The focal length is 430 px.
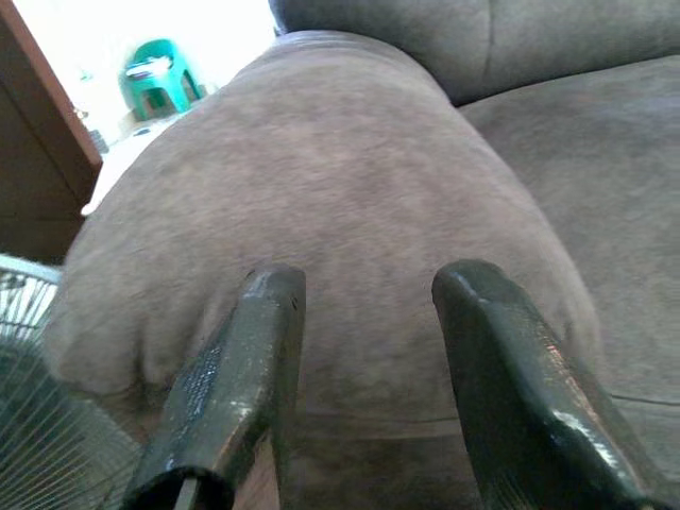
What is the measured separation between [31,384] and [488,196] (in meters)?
0.383

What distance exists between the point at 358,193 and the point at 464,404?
0.373ft

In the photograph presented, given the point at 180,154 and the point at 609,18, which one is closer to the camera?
the point at 180,154

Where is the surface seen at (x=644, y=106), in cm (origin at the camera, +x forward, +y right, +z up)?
(43.0, 30.4, 14.3)

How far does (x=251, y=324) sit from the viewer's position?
6.8 centimetres

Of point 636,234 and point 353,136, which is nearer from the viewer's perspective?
point 353,136

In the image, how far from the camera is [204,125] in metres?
0.245

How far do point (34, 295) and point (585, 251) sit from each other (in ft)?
1.400

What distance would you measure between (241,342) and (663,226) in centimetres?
33.5

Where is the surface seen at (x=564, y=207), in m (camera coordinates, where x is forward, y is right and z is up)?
(0.338, 0.176, 0.033)

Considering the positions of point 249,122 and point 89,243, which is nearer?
point 89,243

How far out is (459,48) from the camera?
0.592 metres

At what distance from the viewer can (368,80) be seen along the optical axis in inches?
12.42

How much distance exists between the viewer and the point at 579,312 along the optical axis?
0.196m

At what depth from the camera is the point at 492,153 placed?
289mm

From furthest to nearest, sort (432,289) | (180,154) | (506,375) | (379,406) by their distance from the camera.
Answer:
(180,154), (379,406), (432,289), (506,375)

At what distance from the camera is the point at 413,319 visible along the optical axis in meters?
0.162

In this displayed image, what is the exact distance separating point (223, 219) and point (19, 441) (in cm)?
30.2

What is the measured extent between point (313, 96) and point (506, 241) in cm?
15.2

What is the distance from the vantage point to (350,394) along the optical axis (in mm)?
166

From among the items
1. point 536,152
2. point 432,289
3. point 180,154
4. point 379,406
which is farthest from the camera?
point 536,152

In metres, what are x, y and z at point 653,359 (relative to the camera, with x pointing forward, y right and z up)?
(0.248, 0.181, -0.064)

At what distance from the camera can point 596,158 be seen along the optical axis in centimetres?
37.4
